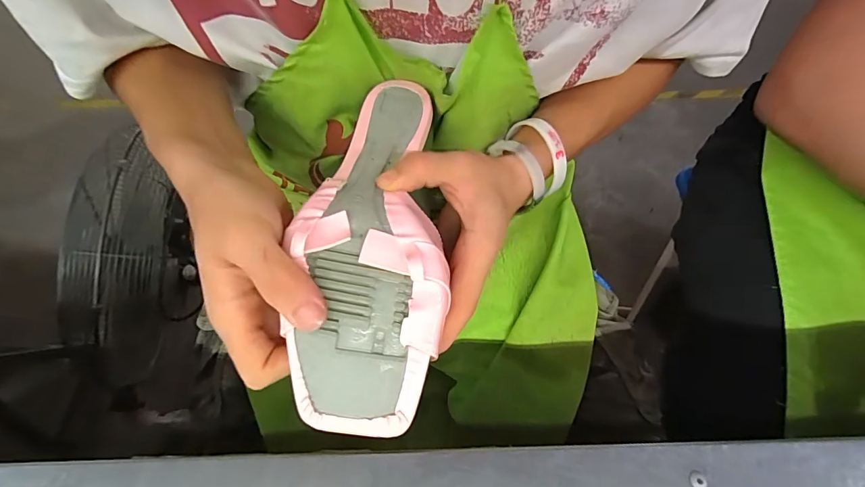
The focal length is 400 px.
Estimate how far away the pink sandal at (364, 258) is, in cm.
23.9
